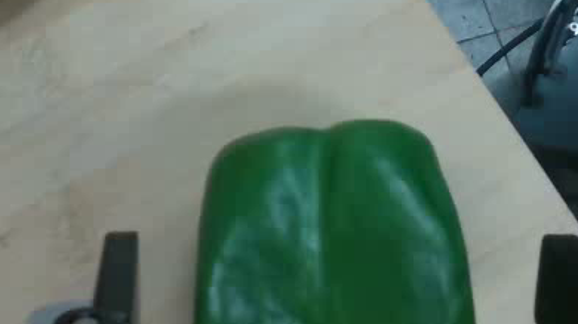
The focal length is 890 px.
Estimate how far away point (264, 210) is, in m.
0.194
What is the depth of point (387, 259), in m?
0.186
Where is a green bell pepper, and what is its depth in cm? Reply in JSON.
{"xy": [334, 290], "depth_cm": 18.6}
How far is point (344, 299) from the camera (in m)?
0.185
